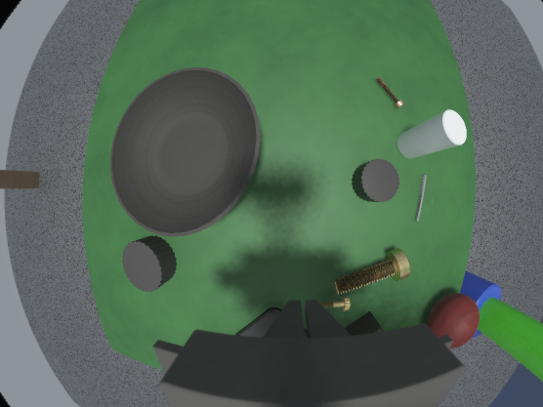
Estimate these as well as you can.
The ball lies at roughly 13.8 centimeters from the camera.
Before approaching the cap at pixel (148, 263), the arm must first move 13.6 centimeters to the left and 0.8 centimeters up.
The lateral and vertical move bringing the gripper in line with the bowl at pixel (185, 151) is 10.8 centimeters to the left and 11.0 centimeters up.
